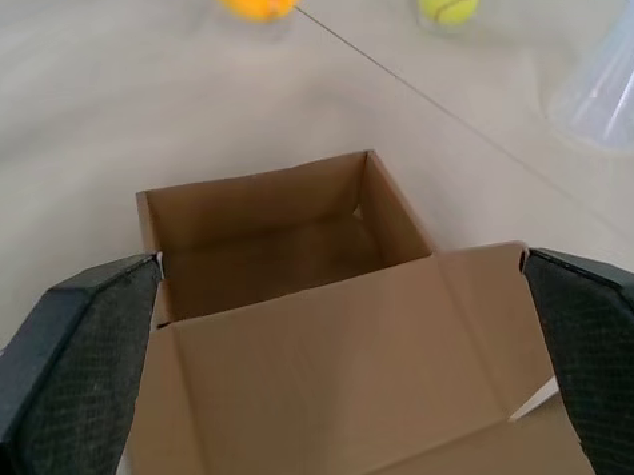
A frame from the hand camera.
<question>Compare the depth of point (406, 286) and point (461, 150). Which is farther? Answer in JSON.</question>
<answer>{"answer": "point (461, 150)"}</answer>
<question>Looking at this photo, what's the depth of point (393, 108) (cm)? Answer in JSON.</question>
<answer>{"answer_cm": 46.4}</answer>
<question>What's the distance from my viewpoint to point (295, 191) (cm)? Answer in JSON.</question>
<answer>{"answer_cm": 32.2}</answer>
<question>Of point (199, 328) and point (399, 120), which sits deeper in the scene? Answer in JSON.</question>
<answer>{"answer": "point (399, 120)"}</answer>
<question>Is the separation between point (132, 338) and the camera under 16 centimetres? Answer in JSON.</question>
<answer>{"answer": true}</answer>
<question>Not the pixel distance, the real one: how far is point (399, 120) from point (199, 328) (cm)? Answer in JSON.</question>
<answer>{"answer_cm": 29.2}</answer>
